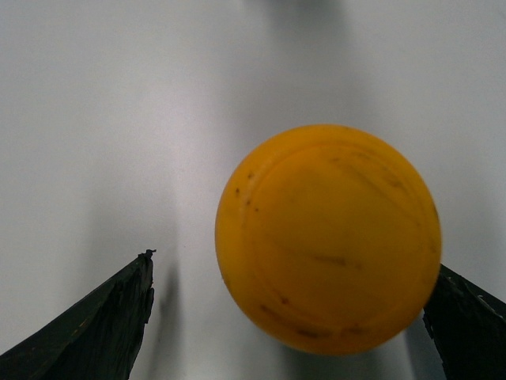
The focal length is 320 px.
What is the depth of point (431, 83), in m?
0.142
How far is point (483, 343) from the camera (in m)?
0.073
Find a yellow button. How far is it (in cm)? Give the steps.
Location: (329, 233)
Opposite edges: (328, 125), (328, 354)
Apparent size = 354 - 125 = 229 px
Actual size ≈ 4.5 cm
Depth = focal length * actual size / apparent size = 320 * 4.5 / 229 = 6.3 cm
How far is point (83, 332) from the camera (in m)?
0.065
